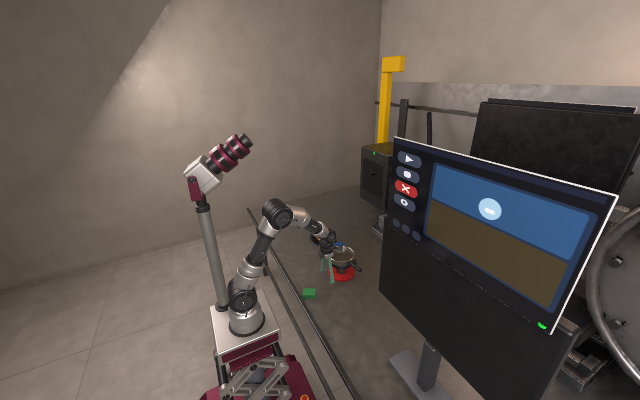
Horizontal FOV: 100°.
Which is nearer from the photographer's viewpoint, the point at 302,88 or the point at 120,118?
the point at 120,118

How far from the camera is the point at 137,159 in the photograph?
9.728ft

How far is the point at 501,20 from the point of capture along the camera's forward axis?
235.7 centimetres

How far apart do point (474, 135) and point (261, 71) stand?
241.9cm

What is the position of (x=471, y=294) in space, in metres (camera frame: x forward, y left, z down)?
(0.770, -0.433, 0.270)

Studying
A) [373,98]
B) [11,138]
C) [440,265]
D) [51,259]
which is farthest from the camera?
[373,98]

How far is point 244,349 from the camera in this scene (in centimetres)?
117.8

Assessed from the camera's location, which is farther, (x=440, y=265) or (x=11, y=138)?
(x=11, y=138)

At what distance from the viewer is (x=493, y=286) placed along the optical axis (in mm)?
693

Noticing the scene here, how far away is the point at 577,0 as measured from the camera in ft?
6.26

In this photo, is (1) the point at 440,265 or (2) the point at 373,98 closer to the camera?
(1) the point at 440,265

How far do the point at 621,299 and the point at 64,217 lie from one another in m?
4.29

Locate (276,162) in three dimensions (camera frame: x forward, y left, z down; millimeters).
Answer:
(3706, 598, -515)

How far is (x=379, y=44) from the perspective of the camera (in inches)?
147.30

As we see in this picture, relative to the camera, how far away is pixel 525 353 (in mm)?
664

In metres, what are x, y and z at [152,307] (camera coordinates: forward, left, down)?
(2.567, 1.594, 1.023)

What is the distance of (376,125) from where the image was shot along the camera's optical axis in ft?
13.76

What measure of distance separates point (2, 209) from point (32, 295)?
90.8 centimetres

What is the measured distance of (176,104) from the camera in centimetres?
293.8

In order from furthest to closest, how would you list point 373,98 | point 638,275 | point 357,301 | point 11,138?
point 373,98 > point 11,138 > point 357,301 > point 638,275

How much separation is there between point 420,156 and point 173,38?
9.853 feet

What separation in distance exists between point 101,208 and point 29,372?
155.4cm

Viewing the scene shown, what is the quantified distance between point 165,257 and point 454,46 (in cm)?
401.6
